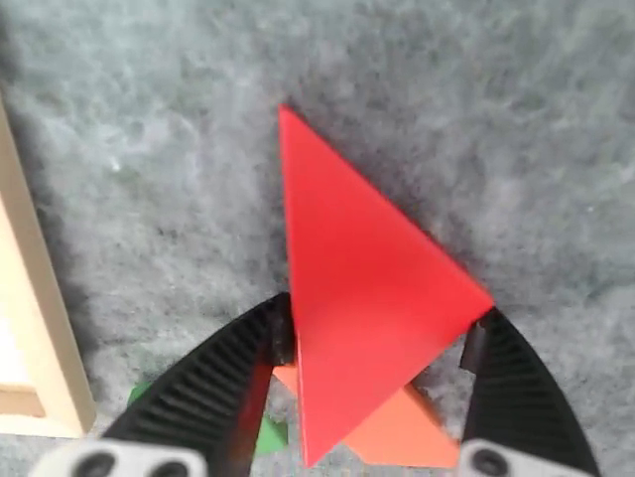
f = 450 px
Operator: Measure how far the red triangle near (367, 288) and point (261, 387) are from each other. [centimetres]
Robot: 3.2 cm.
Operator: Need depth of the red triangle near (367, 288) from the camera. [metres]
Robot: 0.101 m.
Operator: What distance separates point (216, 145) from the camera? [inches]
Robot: 3.5 in.
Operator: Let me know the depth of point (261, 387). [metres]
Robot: 0.098 m.
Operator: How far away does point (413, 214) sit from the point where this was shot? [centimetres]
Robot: 9.8 cm.
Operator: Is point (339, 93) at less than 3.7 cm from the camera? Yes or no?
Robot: No.
